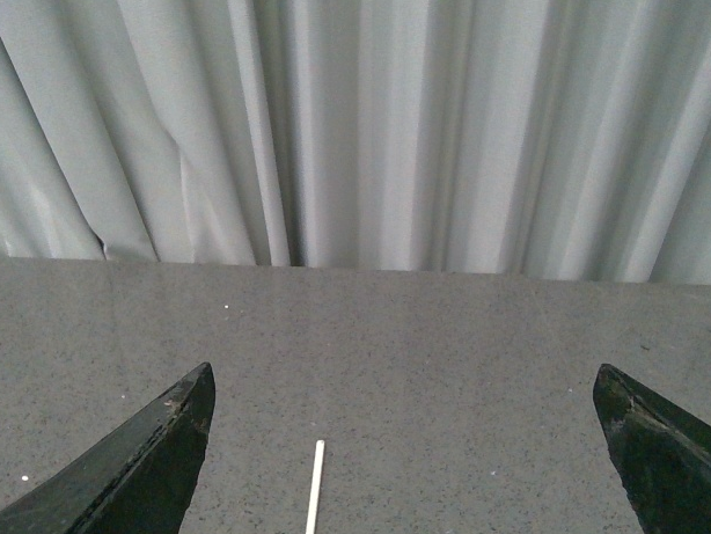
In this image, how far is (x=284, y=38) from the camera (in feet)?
1.863

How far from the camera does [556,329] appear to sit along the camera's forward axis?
564 millimetres

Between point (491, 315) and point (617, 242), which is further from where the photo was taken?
point (617, 242)

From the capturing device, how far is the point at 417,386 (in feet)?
1.575

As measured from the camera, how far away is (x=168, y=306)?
606mm

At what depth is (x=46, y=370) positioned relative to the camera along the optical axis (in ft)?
1.645

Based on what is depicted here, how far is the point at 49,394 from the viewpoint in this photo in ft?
1.544

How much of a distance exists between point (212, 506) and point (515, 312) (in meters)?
0.419

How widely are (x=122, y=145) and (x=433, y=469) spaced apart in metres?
0.576

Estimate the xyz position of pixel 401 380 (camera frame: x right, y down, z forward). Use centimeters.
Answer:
(4.8, 12.0, 48.7)

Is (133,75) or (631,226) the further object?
(631,226)

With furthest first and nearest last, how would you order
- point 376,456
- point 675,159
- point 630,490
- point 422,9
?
point 675,159 → point 422,9 → point 376,456 → point 630,490

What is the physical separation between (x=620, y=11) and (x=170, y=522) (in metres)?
0.644

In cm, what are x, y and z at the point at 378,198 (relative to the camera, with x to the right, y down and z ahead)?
(3.3, -9.9, 67.3)

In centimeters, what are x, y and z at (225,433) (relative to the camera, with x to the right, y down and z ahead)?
(-12.2, 15.6, 42.7)

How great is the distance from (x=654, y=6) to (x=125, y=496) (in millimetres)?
647

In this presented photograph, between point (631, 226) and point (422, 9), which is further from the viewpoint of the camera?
point (631, 226)

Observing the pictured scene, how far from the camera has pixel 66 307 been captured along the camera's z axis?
60.4 centimetres

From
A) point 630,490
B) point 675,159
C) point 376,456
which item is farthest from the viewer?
point 675,159

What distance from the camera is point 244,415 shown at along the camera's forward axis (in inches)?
17.58

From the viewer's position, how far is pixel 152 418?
78 mm

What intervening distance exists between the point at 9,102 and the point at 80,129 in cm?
9.1

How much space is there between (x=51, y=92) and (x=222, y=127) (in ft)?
0.667
